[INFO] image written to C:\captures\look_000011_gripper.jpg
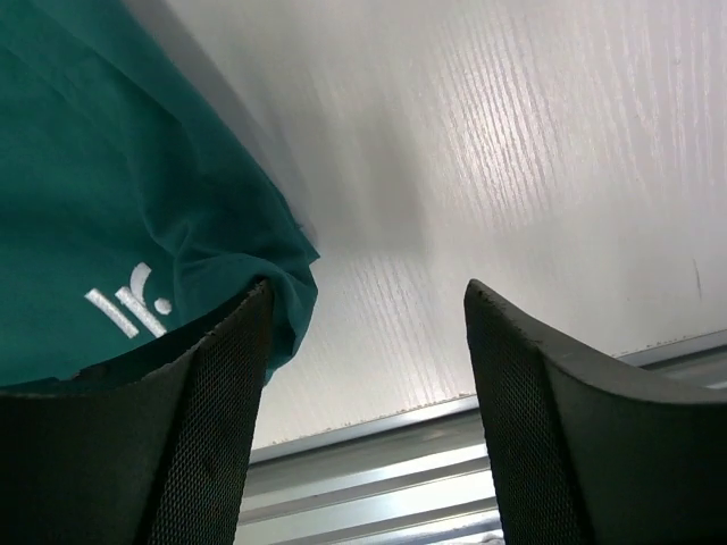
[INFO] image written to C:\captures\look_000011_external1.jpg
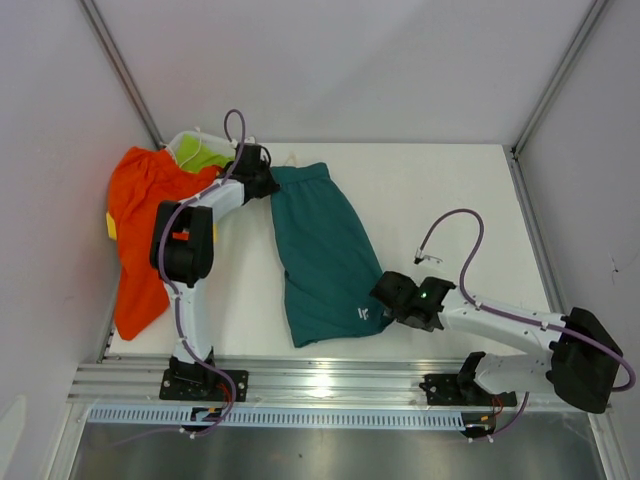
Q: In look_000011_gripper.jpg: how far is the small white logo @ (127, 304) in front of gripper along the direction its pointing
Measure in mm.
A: About 27 millimetres.
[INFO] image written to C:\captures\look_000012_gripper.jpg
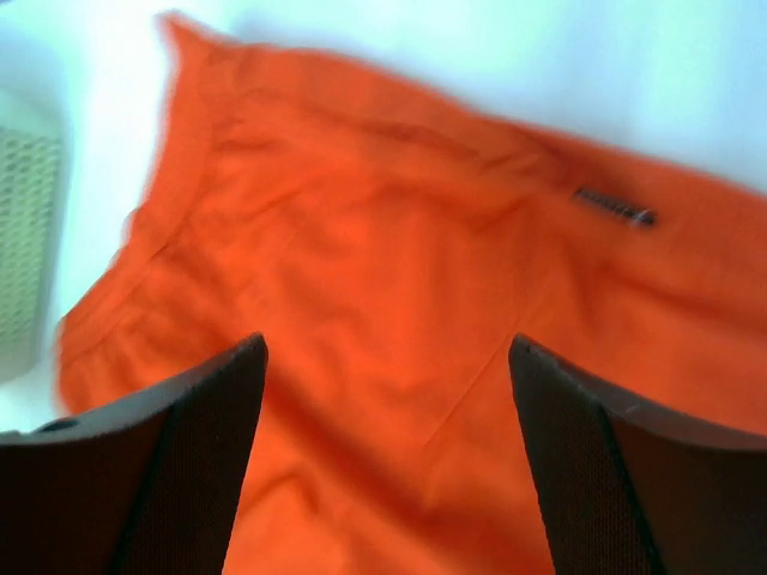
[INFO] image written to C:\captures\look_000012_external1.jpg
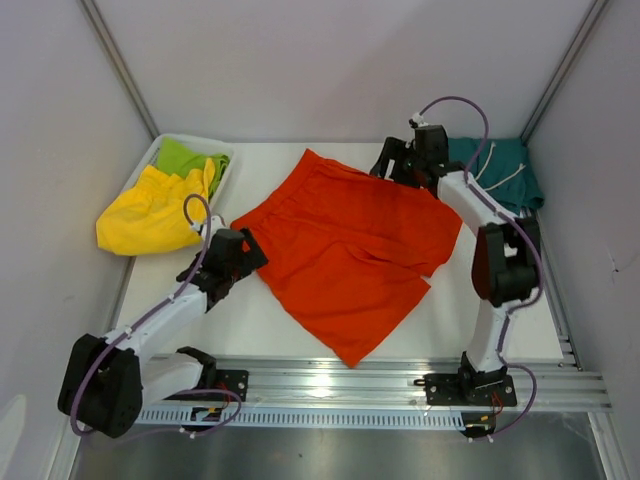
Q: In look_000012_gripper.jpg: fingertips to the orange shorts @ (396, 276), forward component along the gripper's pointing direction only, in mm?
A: About 110 millimetres.
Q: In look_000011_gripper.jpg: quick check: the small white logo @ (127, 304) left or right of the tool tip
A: Left.
